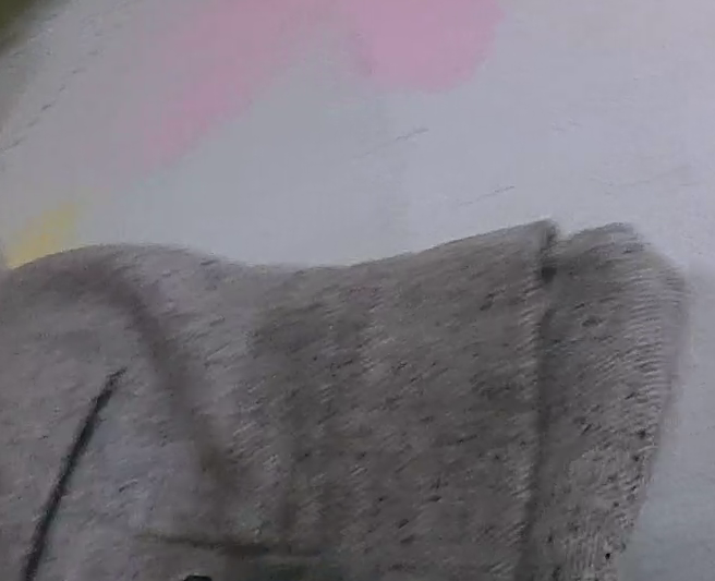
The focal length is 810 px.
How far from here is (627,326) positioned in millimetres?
129

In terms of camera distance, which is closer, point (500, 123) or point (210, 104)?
point (500, 123)

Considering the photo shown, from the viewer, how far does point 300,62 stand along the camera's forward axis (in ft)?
1.055

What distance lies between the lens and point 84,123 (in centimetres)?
40.0

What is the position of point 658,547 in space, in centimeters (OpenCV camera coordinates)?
(5.6, 4.6, 13.7)

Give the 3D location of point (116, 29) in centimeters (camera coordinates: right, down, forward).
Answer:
(-15.4, -17.1, 49.0)

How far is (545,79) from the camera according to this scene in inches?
9.42

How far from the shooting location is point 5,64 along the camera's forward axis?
591 millimetres

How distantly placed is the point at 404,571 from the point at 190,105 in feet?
0.877

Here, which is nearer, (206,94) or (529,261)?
(529,261)

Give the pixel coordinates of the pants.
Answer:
[322, 391]

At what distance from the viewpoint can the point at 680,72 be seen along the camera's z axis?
0.213m

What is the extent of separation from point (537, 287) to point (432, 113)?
12.8 cm

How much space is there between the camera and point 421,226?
219 millimetres

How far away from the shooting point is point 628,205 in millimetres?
191

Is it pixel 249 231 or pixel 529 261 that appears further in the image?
pixel 249 231

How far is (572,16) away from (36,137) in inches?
11.93

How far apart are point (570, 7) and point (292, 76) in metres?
0.113
